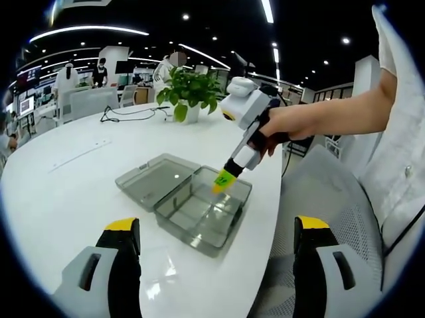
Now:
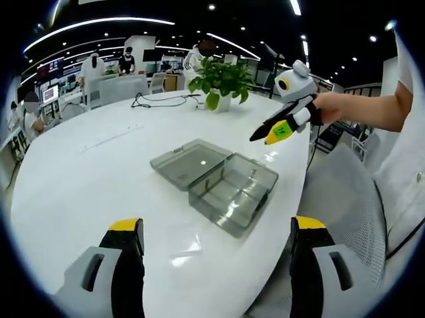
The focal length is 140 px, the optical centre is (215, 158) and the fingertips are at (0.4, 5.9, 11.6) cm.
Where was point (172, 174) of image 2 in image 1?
[138, 193]
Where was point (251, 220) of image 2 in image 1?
[227, 238]
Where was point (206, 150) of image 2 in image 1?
[172, 165]
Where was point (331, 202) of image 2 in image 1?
[313, 207]
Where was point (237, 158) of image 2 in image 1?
[206, 171]
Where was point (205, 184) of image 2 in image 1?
[173, 202]
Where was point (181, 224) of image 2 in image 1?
[151, 247]
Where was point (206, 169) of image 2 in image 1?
[173, 186]
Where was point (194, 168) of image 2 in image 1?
[161, 186]
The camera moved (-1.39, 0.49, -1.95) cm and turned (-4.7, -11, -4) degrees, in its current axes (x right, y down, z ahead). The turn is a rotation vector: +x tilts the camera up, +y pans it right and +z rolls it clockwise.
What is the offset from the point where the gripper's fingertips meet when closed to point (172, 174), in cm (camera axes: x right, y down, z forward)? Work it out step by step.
In image 1: (138, 193)
Lens distortion: too large to triangulate
Estimated depth ≈ 26.5 cm
Right of the camera ≈ -8.5 cm
Down from the camera ≈ 3.2 cm
From the fingertips = (right, down, depth) - fingertips = (-8.5, 3.2, 26.5) - (0.4, 5.9, 11.6) = (-8.9, -2.7, 14.9) cm
Is that point where the fingertips would close? no
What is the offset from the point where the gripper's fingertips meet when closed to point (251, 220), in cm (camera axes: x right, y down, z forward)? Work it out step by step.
In image 1: (227, 238)
Lens distortion: too large to triangulate
Estimated depth ≈ 18.4 cm
Right of the camera ≈ 5.2 cm
Down from the camera ≈ 9.1 cm
From the fingertips = (right, down, depth) - fingertips = (5.2, 9.1, 18.4) - (0.4, 5.9, 11.6) = (4.8, 3.2, 6.8) cm
Is that point where the fingertips would close? no
